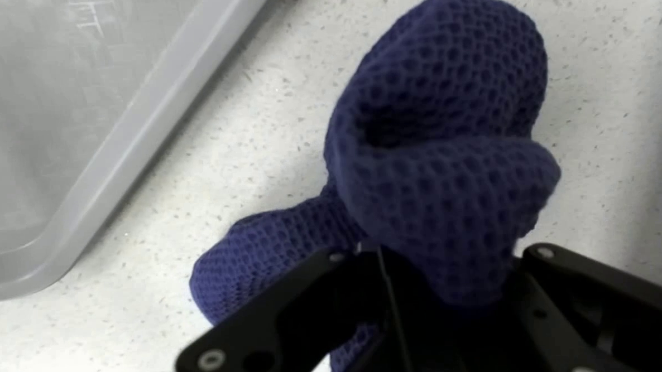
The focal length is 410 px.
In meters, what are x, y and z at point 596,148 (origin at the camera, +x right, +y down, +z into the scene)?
(0.158, -0.022, 0.241)

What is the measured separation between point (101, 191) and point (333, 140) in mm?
144

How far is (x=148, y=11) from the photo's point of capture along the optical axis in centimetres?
17.3

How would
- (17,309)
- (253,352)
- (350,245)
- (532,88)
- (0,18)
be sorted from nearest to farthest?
(253,352) → (532,88) → (350,245) → (0,18) → (17,309)

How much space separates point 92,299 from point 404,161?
22.5 cm

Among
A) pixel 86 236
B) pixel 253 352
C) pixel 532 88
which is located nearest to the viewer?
pixel 253 352

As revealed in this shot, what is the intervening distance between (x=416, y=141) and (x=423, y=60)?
2.1 centimetres

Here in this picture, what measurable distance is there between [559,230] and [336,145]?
225mm

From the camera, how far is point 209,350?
0.088 meters

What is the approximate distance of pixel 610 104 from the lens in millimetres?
227

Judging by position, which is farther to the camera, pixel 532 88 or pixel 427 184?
pixel 532 88

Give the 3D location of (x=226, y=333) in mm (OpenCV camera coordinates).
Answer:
(-23, 33, 92)

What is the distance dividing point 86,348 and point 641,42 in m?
0.367

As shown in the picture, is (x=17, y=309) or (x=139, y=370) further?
(x=139, y=370)

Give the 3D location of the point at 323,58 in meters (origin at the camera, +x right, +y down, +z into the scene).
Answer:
(-0.003, -0.060, 0.192)

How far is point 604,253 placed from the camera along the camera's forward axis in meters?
0.285

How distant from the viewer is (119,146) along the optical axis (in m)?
0.194

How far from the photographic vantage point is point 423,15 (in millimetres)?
111

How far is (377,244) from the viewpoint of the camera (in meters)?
0.120

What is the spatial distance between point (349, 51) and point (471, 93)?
9.8 centimetres

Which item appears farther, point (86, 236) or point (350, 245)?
point (86, 236)

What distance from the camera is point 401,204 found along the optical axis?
98 millimetres

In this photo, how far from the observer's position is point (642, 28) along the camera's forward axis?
208mm
